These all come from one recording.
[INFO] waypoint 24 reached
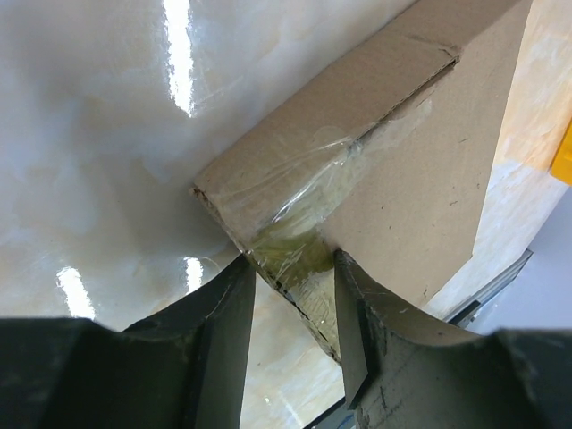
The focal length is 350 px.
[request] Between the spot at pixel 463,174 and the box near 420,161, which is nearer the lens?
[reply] box near 420,161
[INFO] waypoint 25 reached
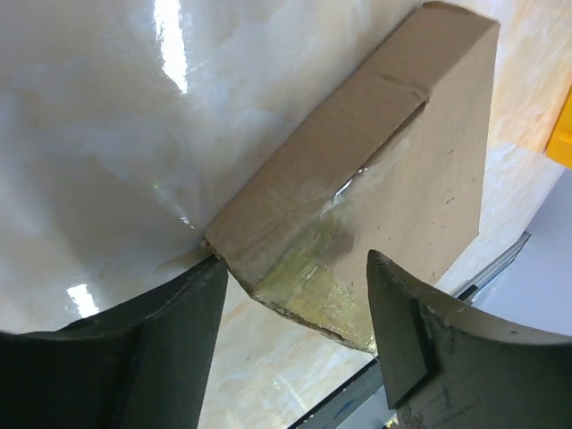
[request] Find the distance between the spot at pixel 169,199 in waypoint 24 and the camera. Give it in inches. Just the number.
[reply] 4
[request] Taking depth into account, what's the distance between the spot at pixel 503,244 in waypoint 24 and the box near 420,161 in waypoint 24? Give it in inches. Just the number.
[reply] 17
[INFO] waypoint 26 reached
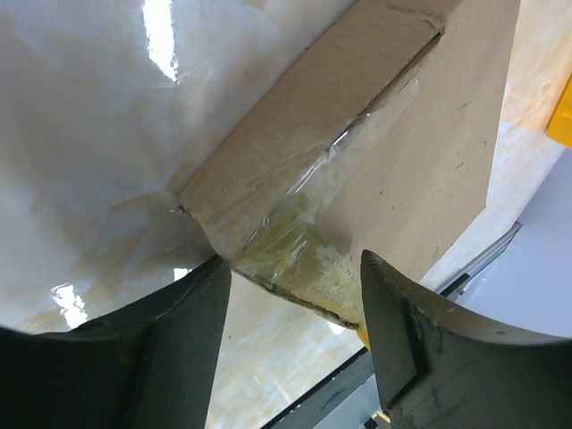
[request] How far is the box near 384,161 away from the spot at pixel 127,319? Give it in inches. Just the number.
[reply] 4
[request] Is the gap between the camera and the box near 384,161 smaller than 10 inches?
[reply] yes
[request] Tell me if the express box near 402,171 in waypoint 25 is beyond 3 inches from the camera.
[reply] yes
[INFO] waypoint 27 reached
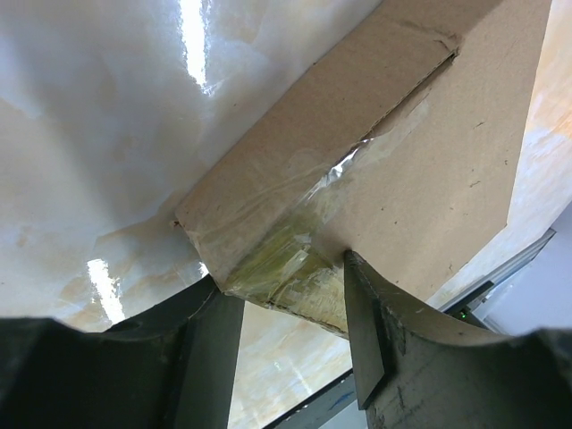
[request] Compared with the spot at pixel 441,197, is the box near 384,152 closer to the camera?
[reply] yes
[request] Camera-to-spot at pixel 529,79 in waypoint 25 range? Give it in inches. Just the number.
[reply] 10
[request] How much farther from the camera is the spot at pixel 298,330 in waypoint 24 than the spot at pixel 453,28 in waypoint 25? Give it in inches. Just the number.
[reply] 4
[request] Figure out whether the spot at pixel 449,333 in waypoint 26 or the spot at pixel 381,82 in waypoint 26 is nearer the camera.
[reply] spot at pixel 449,333 in waypoint 26
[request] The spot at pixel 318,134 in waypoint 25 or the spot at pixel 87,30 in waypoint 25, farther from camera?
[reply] spot at pixel 318,134 in waypoint 25
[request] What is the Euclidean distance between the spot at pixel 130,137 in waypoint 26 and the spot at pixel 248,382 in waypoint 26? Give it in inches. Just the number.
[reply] 8
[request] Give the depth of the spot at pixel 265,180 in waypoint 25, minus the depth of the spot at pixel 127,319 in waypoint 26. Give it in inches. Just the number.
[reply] 2
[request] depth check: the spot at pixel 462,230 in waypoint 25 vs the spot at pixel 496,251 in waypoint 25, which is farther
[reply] spot at pixel 496,251 in waypoint 25
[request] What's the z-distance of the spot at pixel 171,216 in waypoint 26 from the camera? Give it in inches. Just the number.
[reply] 5
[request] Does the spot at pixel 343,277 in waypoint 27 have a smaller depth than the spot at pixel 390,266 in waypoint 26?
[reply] no
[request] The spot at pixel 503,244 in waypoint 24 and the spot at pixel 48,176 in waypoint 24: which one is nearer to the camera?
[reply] spot at pixel 48,176 in waypoint 24
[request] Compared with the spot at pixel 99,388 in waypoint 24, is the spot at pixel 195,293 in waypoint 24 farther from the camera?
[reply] yes
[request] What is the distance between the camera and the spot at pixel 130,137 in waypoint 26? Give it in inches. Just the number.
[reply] 4
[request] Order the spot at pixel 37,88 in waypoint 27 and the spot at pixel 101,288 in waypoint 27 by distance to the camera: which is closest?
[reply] spot at pixel 37,88 in waypoint 27
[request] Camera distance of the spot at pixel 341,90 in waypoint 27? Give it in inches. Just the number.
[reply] 4
